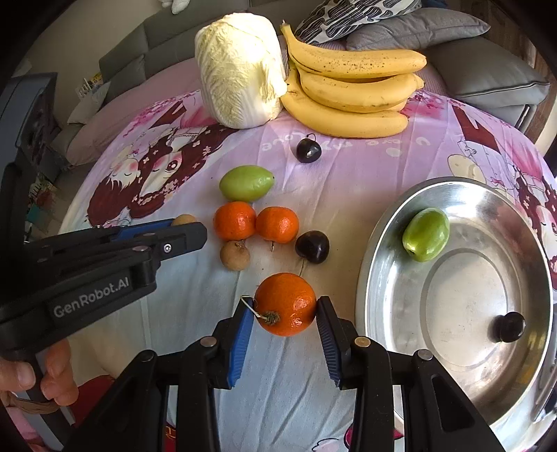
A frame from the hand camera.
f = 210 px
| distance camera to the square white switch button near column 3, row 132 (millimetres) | No square white switch button visible. |
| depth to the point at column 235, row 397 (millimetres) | 141 |
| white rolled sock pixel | Not in this picture. |
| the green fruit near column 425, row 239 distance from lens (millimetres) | 137 |
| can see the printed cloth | True. |
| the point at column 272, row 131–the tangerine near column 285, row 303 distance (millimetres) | 232 |
